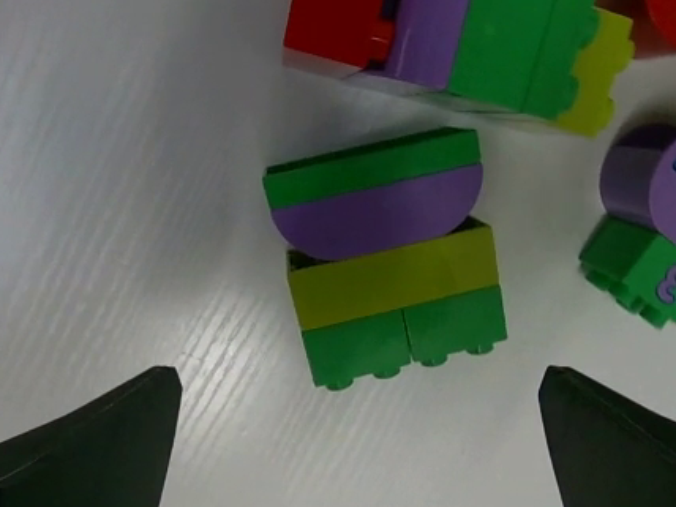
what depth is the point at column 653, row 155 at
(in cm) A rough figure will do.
19
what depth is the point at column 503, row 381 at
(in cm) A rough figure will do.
23
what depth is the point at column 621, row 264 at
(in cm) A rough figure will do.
20
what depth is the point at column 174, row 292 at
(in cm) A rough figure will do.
21
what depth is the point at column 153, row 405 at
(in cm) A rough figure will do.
13
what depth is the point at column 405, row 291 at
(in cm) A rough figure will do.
19
